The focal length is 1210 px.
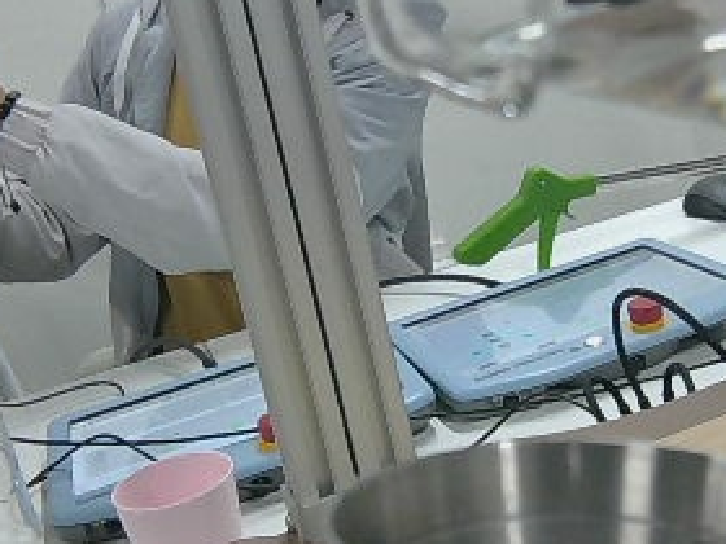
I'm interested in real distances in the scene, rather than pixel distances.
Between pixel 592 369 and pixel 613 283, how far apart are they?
18.2cm

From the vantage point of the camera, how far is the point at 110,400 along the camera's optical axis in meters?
1.098

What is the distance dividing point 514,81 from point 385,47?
0.085 ft

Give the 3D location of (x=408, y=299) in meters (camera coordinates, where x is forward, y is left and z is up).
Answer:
(1.241, -0.047, -0.028)

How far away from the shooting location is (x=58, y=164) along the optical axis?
45.10 inches

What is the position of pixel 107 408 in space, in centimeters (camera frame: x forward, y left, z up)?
(107.8, 22.2, -11.9)

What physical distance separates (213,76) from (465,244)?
70.3cm

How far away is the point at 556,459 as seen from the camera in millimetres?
252

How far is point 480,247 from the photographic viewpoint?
1208 millimetres

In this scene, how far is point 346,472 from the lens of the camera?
0.580 m

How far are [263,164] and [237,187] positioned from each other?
0.052ft

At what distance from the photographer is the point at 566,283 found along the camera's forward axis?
112.5 centimetres

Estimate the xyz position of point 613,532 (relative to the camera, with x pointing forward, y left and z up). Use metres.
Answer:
(0.241, -0.051, -0.053)

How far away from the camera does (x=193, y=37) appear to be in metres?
0.525

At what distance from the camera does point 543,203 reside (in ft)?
3.935

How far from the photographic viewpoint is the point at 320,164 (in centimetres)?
54.8
